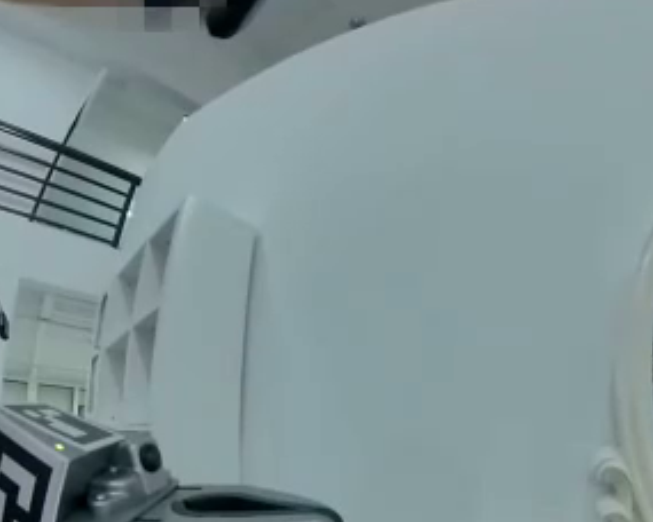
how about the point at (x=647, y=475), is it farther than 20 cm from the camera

yes

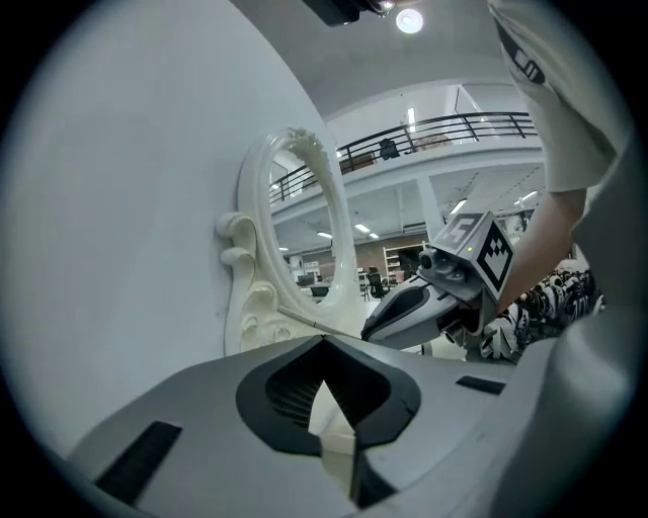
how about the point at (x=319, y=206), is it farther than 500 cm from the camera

no

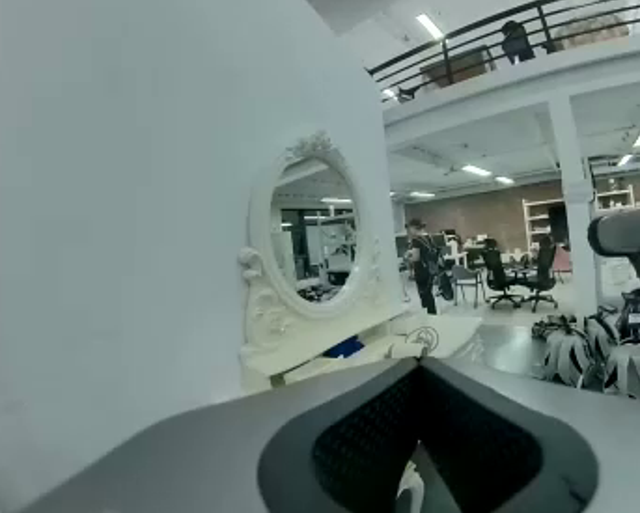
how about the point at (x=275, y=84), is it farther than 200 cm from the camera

no

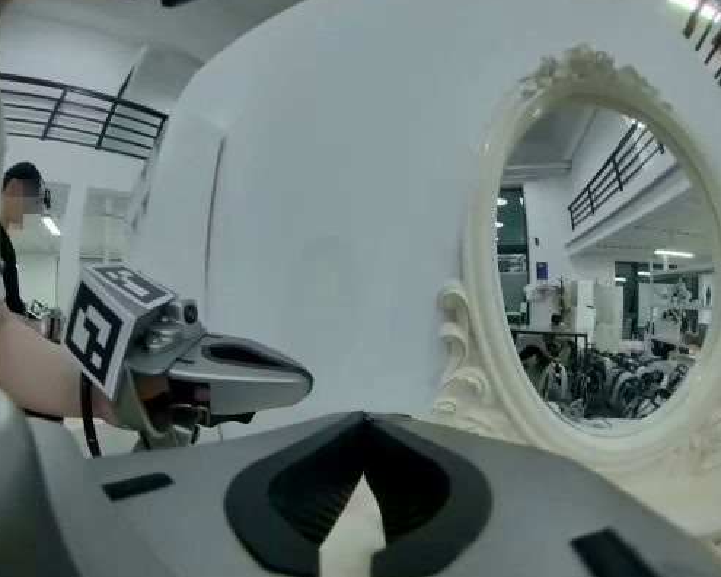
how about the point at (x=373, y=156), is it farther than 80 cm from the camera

no

